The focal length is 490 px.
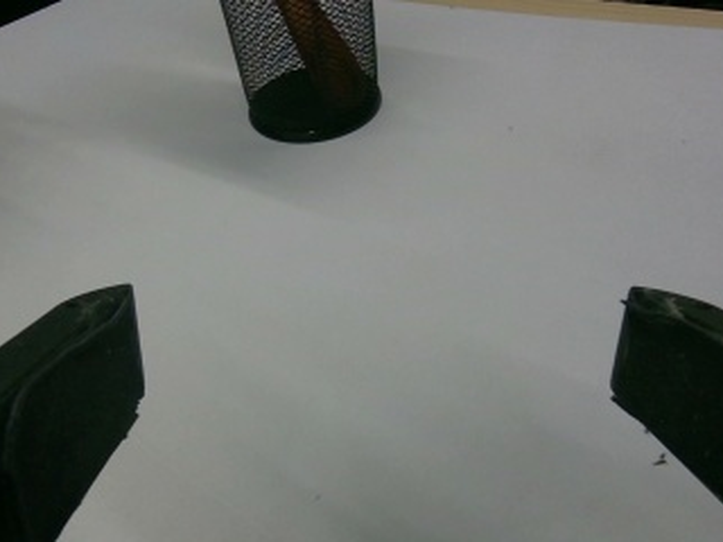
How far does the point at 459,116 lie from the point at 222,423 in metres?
0.21

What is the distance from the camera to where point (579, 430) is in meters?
0.16

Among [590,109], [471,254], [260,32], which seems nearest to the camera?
[471,254]

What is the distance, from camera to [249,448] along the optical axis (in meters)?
0.16

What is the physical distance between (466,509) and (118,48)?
42.7 centimetres

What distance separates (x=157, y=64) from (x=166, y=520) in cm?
33.9

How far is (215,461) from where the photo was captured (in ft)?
0.52

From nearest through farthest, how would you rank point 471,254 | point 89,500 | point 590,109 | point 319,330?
1. point 89,500
2. point 319,330
3. point 471,254
4. point 590,109

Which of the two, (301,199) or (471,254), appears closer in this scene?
(471,254)

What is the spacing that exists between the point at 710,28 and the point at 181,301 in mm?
366

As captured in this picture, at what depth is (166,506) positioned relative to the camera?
0.15 meters

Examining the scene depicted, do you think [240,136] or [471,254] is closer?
[471,254]

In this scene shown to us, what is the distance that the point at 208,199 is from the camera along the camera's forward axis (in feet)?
0.82

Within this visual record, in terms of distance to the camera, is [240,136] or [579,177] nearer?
[579,177]

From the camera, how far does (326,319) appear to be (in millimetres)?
195

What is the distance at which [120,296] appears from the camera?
0.254 feet

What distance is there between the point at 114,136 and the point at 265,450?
239mm

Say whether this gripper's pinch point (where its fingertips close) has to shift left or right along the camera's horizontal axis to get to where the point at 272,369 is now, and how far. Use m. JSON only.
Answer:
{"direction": "left", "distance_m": 0.035}

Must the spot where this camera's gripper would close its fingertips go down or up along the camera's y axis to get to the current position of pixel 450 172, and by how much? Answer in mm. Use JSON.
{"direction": "up", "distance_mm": 56}

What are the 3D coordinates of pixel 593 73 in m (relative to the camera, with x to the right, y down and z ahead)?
(0.140, -0.120, 0.304)

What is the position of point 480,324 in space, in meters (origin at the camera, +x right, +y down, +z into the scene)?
(0.044, 0.020, 0.188)

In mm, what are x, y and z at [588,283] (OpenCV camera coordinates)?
(88, 5, 197)

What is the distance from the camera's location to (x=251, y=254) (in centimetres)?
22.3

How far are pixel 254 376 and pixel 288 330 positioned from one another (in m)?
0.02

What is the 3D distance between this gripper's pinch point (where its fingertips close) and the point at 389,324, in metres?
0.08

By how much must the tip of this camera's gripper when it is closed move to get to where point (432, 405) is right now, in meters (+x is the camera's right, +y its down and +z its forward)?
(0.022, 0.039, 0.055)

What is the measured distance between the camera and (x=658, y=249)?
207 mm
